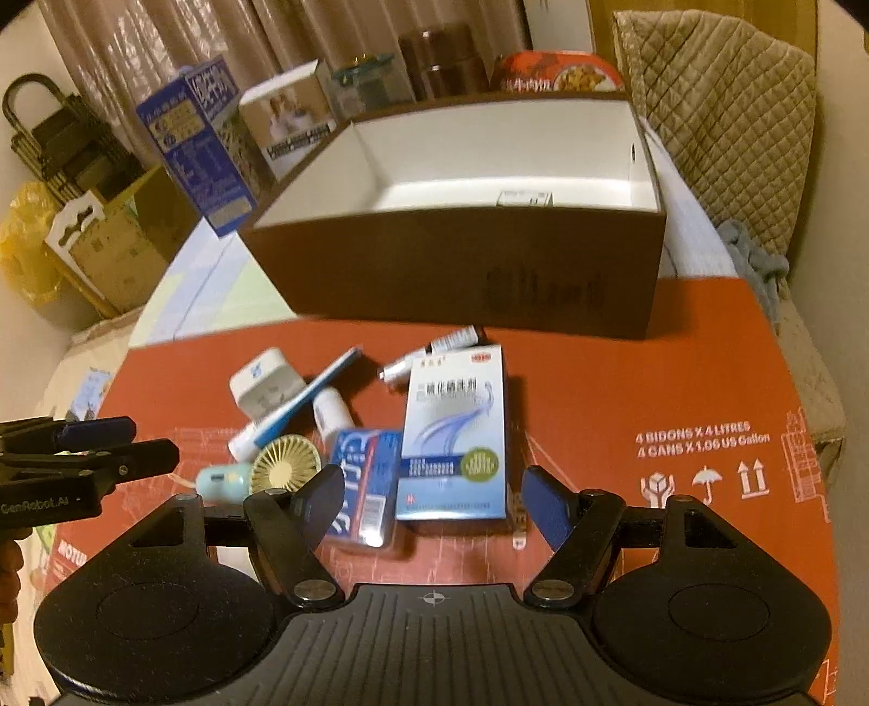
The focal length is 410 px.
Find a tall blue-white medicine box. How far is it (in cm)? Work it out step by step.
Position in the image: (454, 440)
Endpoints: (403, 433), (507, 432)
Span in the image = sqrt((507 - 403)^2 + (433 - 432)^2) = 104 px
Real span ≈ 6.4 cm
Depth = focal length * real span / span in the image = 410 * 6.4 / 104 = 25.2 cm
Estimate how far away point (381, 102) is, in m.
0.504
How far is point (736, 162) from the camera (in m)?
0.497
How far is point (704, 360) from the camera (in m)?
0.262
